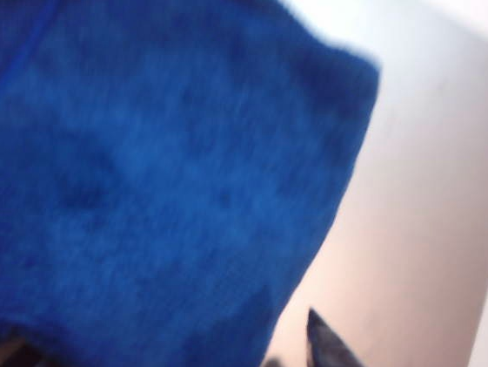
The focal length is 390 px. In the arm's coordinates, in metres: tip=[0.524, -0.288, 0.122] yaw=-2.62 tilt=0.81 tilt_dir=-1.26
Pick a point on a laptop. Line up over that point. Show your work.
Laptop: pixel (429, 219)
Where the gripper would land: (179, 317)
Error right in the picture ≈ 0.110 m
Error up in the picture ≈ 0.038 m
Picture right, in the arm's axes = (cos(yaw), sin(yaw)) = (cos(-2.62), sin(-2.62)) = (-0.867, -0.498)
Picture up, in the arm's axes = (-sin(yaw), cos(yaw)) = (0.498, -0.867)
Move = error right * picture right + error up * picture up = 0.110 * (-0.867, -0.498) + 0.038 * (0.498, -0.867) = (-0.076, -0.088) m
New position = tip + move = (0.524, -0.288) + (-0.076, -0.088) = (0.448, -0.376) m
Distance to move = sqrt((-0.076)^2 + (-0.088)^2) = 0.116 m
Lined up already (within 0.02 m)? 0.116 >= 0.02, so no
